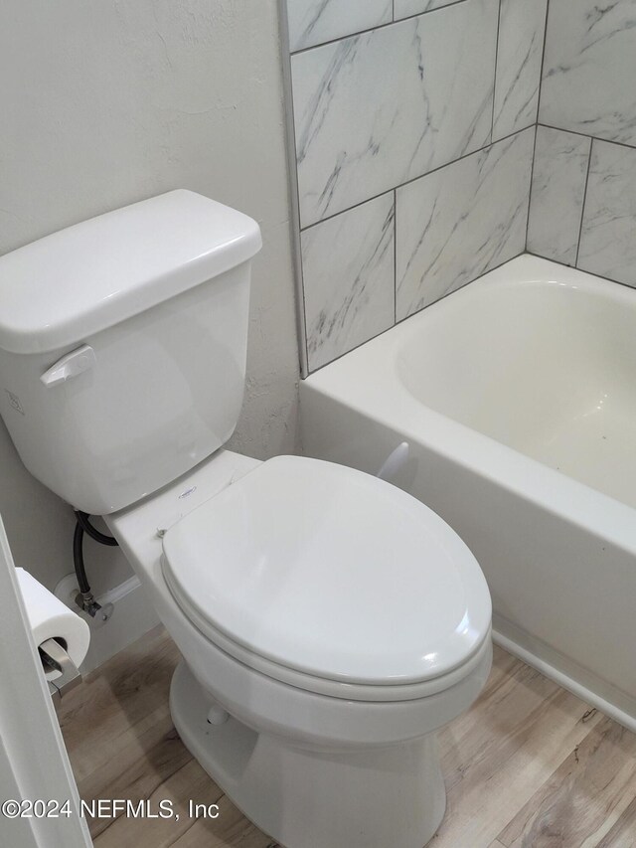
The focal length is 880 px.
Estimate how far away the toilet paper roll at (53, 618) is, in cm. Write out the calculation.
Opposite edges: (15, 567), (54, 680)
Physical size ≈ 7.8 cm
Size in pixels = sqrt((54 - 15)^2 + (680 - 567)^2) = 120 px
Distance = focal length * physical size / size in pixels = 880 * 7.8 / 120 = 57.2 cm
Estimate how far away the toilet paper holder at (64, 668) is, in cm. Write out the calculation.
Opposite edges: (50, 639), (66, 694)
Physical size ≈ 3.8 cm
Size in pixels = sqrt((66 - 50)^2 + (694 - 639)^2) = 57 px
Distance = focal length * physical size / size in pixels = 880 * 3.8 / 57 = 58.7 cm
